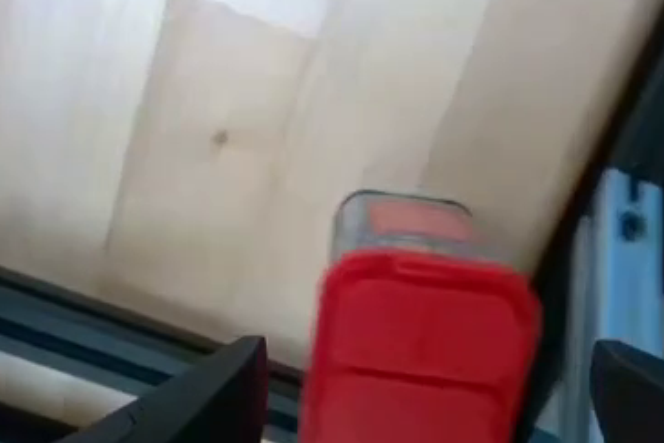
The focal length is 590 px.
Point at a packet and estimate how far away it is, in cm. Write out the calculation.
Location: (415, 376)
Opposite edges: (313, 345), (527, 378)
Size in the image = √((527 - 313)² + (378 - 345)²) = 217 px
Actual size ≈ 5.2 cm
Depth = focal length · actual size / size in the image = 590 · 5.2 / 217 = 14.1 cm
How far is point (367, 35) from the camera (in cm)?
18.8
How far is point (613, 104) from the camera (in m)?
0.197
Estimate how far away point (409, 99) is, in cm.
19.5
